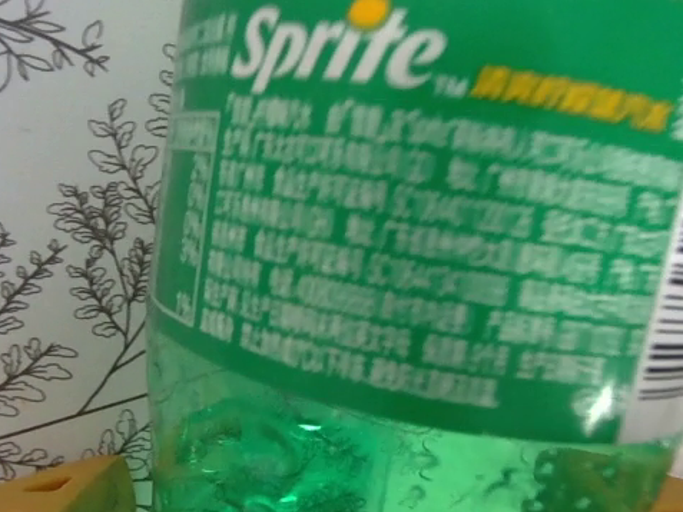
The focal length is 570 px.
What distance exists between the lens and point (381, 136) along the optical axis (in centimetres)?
5.5

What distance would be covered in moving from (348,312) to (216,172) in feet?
0.071

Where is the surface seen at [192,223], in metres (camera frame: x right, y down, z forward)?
(-0.017, -0.004, 0.065)

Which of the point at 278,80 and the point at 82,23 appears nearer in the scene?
the point at 278,80

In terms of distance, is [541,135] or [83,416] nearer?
[541,135]

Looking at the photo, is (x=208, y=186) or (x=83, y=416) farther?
(x=83, y=416)

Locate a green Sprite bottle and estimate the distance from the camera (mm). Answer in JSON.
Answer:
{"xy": [443, 213], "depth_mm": 55}

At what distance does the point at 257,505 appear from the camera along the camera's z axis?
0.062 meters

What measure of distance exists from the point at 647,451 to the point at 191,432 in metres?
0.051

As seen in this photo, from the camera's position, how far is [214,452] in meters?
0.063

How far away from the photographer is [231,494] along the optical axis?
63 millimetres

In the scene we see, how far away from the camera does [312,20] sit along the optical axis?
0.057 m

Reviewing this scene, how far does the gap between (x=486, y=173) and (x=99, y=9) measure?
62mm

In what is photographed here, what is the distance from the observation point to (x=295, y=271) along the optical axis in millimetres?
58

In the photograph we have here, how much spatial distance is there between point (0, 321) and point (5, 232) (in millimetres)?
13

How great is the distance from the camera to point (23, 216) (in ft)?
0.266

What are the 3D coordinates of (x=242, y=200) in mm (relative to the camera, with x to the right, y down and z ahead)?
(-11, -6, 61)

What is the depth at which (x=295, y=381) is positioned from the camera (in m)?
0.058
